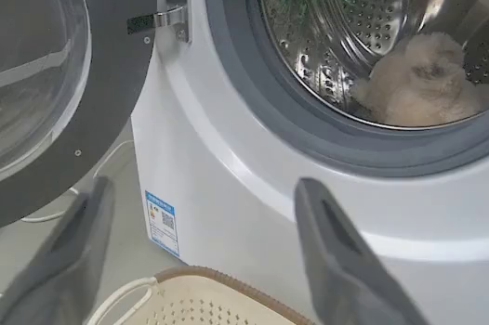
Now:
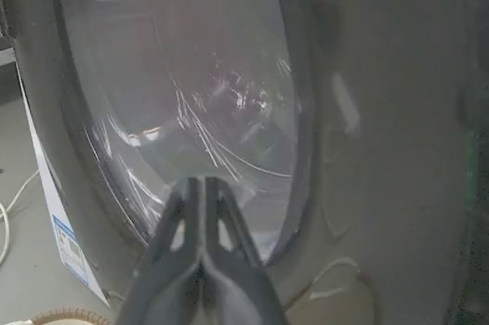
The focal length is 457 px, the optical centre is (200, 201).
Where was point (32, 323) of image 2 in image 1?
[155, 279]
